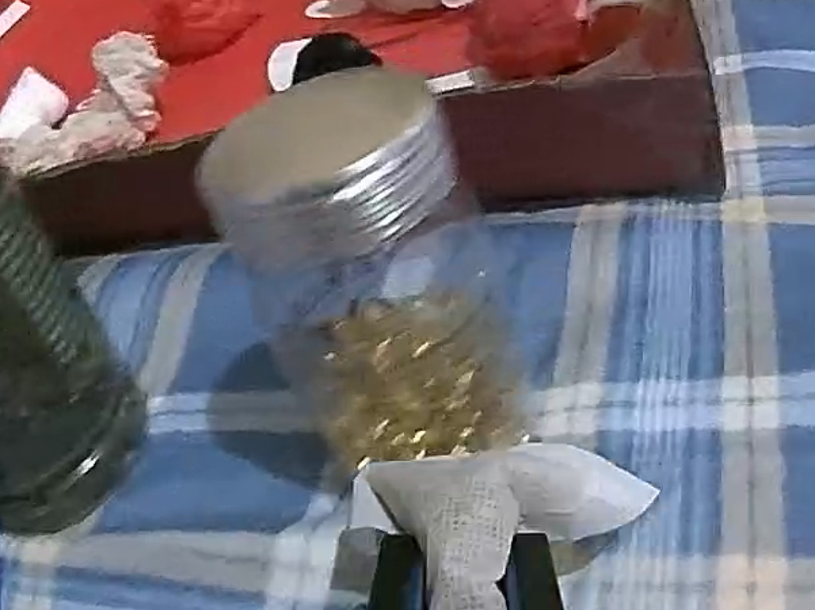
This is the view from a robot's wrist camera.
which way does the metal lid at pixel <339, 159> need to move to get to the red yarn ball at pixel <528, 18>? left or right?
(1) left
(2) right
2
Is the metal lid at pixel <339, 159> narrower than 0.085 metres or not?
(1) Yes
(2) No
1
In the camera image, is the red yarn ball at pixel <528, 18> up or down from the metal lid at pixel <339, 159>?
(1) up
(2) down
1
Depth relative to the camera, the metal lid at pixel <339, 159> vs the red yarn ball at pixel <528, 18>: closer or farther?
(1) closer
(2) farther
1
